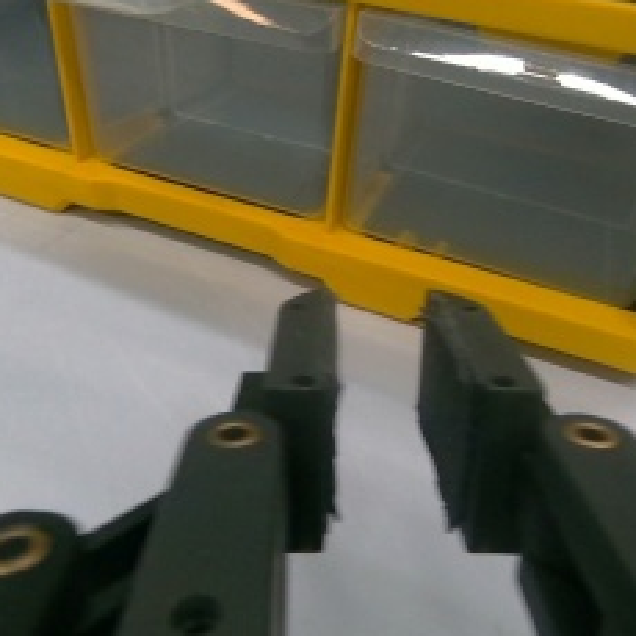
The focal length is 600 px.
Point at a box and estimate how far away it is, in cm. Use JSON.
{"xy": [540, 153], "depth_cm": 19.3}
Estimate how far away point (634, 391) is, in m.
0.217
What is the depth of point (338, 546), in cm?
16.2
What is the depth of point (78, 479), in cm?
17.0
